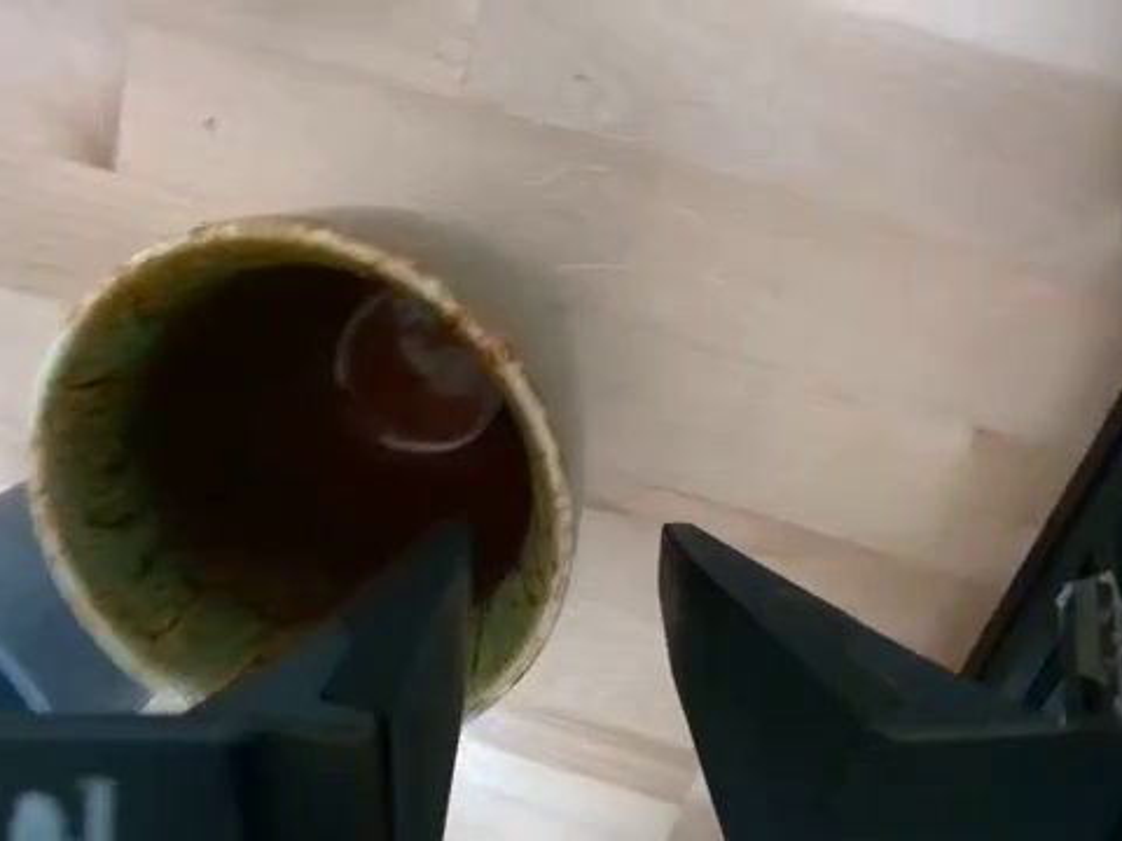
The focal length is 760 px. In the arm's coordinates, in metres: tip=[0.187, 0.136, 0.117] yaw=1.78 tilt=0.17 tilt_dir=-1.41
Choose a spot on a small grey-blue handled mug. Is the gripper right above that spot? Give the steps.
Small grey-blue handled mug: at (8, 657)
Where the gripper would land: (608, 338)
Gap right in the image ≈ -0.135 m
Gap up in the image ≈ -0.060 m
Image right, in the arm's axes = (cos(yaw), sin(yaw)) = (cos(1.78), sin(1.78)) = (-0.208, 0.978)
Image up, in the arm's axes = (-sin(yaw), cos(yaw)) = (-0.978, -0.208)
Move = gap right × image right + gap up × image up = -0.135 × (-0.208, 0.978) + (-0.060) × (-0.978, -0.208) = (0.087, -0.120) m
Target = tip + move = (0.187, 0.136) + (0.087, -0.120) = (0.274, 0.016) m
Length of the move = √(0.087² + (-0.120)²) = 0.148 m
Lined up (within 0.02 m)? 0.148 ≥ 0.02, so no
